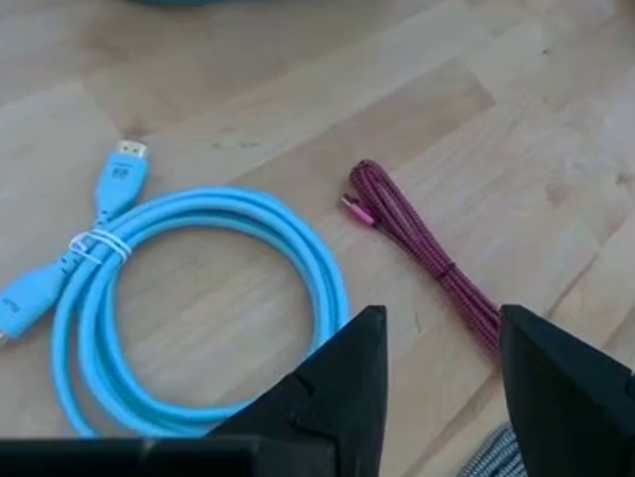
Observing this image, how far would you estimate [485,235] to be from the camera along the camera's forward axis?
1.174 feet

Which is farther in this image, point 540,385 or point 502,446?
point 502,446

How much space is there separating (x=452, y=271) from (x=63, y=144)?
0.748 ft

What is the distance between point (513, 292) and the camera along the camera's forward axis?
0.348 m

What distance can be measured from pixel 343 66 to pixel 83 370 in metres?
0.248

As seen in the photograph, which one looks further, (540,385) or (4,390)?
(4,390)

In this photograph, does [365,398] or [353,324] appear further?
[353,324]

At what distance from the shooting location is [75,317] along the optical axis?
10.30 inches

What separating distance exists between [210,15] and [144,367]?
0.731 ft

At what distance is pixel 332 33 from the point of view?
1.248ft

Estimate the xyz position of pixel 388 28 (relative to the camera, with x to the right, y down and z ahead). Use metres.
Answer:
(0.055, -0.159, 0.400)

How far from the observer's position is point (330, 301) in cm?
29.2

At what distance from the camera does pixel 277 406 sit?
0.067 m

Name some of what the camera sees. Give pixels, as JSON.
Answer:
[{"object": "light-blue coiled cable", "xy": [190, 307]}, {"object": "maroon cable", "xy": [421, 241]}]

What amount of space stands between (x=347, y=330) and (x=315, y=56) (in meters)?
0.311

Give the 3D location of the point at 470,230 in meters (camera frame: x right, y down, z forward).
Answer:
(0.105, -0.006, 0.355)

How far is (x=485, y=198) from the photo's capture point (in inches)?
14.53

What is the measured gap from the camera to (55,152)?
0.968ft
